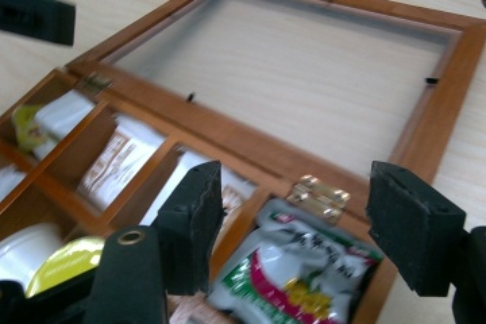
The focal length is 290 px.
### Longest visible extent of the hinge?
25 mm

